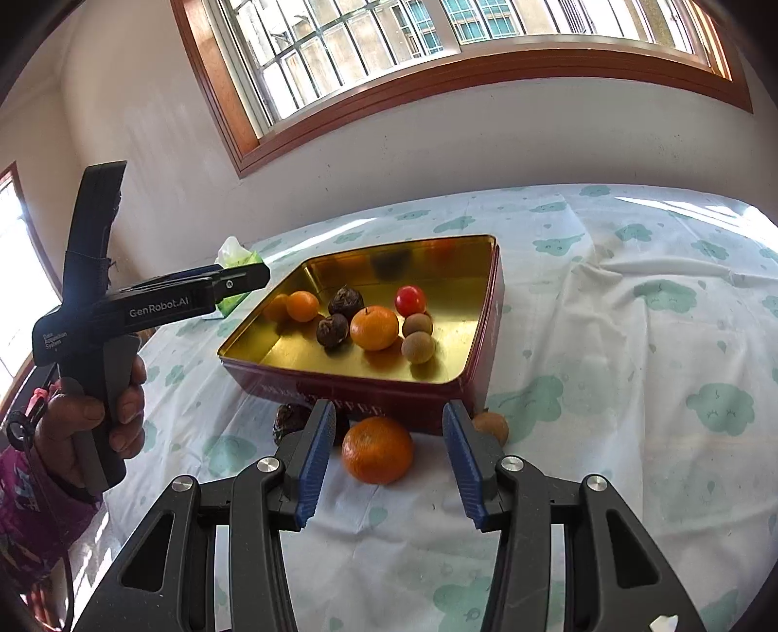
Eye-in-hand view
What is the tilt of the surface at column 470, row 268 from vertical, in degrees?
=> 1°
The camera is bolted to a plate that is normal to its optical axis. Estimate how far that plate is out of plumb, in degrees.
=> 34°
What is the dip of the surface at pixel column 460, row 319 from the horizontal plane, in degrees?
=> 1°
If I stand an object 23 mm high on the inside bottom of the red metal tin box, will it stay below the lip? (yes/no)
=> yes
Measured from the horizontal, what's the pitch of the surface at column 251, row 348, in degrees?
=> 89°
